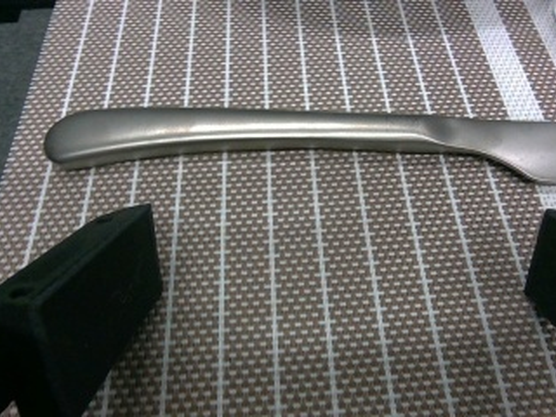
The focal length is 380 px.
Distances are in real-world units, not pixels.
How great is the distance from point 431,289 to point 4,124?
0.998 m

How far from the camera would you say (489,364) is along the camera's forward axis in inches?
3.31

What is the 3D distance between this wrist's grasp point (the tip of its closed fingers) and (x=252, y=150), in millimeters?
36

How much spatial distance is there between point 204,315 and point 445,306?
0.060 meters

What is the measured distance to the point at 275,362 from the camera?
8.8 centimetres

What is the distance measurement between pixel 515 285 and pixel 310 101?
7.9cm

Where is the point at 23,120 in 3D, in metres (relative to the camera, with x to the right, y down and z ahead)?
(-0.079, -0.027, 0.124)

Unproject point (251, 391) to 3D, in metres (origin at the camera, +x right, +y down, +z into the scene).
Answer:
(-0.006, 0.042, 0.086)

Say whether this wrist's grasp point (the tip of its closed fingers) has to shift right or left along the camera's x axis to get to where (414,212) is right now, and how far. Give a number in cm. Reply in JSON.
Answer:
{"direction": "right", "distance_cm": 1.9}

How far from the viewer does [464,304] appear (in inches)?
3.55

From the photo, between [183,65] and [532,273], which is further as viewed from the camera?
[183,65]

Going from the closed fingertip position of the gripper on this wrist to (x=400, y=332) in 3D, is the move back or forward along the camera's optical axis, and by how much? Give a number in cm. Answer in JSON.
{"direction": "back", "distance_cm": 2.4}

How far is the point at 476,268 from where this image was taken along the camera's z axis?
94 mm

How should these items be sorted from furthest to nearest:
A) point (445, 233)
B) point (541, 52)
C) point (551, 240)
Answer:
point (541, 52) → point (445, 233) → point (551, 240)

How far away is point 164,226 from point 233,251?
21 millimetres

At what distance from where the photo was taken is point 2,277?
0.102 m

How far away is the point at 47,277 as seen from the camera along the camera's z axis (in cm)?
6.1

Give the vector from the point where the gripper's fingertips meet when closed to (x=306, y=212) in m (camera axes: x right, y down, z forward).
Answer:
(-0.011, -0.006, -0.009)

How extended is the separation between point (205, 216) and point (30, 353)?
5.4 centimetres

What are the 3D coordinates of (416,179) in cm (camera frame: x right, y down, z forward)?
(4.0, -0.8, 10.6)

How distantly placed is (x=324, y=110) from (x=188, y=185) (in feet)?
0.156

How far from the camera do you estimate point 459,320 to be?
89 millimetres

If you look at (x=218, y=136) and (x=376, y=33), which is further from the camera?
(x=376, y=33)

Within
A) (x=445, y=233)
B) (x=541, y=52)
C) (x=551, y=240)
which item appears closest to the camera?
(x=551, y=240)

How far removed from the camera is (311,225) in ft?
0.335

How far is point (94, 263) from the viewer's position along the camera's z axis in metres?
0.066

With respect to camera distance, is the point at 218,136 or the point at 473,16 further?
the point at 473,16
